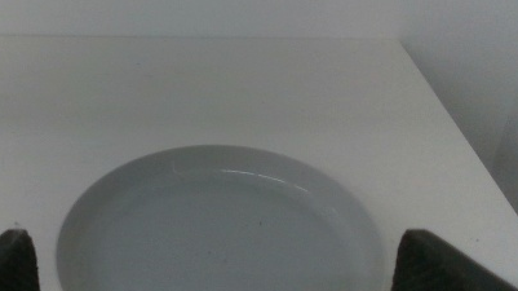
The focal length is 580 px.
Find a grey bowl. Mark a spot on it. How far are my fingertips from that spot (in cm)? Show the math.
Where the fingertips would meet: at (217, 273), depth ≈ 11.9 cm
Grey bowl: at (221, 246), depth ≈ 35.5 cm
Ahead = object depth − fingertip depth = 35.5 − 11.9 = 23.6 cm
Right of the fingertips ≈ 1.6 cm
Down from the fingertips ≈ 4.7 cm
Distance = √(ahead² + right² + down²) = √(23.6² + 1.6² + 4.7²) = 24.1 cm
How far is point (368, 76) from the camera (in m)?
0.565
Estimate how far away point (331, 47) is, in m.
0.620
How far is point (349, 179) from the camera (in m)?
0.424
